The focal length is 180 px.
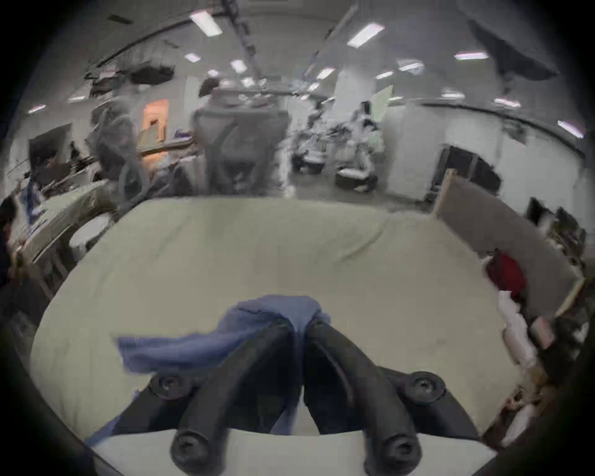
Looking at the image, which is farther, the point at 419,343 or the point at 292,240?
the point at 292,240

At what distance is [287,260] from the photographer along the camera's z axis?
520 millimetres

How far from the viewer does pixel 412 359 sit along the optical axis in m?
0.277

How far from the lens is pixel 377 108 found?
2693 millimetres

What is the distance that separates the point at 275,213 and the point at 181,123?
255.06 inches

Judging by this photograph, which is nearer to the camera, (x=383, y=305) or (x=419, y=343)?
(x=419, y=343)

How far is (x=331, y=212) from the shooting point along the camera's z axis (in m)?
0.841

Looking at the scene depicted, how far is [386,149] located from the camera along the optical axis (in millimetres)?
2755

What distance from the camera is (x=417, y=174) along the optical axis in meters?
2.612

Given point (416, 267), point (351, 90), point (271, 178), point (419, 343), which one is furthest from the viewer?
point (351, 90)

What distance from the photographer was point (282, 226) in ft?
2.234

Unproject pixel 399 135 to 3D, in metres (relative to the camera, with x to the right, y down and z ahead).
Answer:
(1.678, -1.705, 2.290)

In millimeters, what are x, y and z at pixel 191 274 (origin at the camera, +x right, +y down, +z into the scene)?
(-292, 97, 421)

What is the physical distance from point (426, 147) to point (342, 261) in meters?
3.230

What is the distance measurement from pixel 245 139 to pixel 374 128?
7.751ft

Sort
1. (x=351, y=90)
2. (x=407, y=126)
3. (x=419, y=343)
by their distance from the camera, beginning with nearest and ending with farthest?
(x=419, y=343) < (x=407, y=126) < (x=351, y=90)

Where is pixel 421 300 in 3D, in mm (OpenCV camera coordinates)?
(369, 186, 424)

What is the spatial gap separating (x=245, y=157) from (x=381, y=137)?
10.538 ft

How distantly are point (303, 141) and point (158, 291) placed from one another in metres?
3.746

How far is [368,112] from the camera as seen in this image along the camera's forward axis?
218.2cm

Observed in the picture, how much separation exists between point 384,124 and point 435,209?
273.7cm

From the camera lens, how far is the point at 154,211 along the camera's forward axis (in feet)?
2.260

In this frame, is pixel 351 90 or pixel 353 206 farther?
pixel 351 90
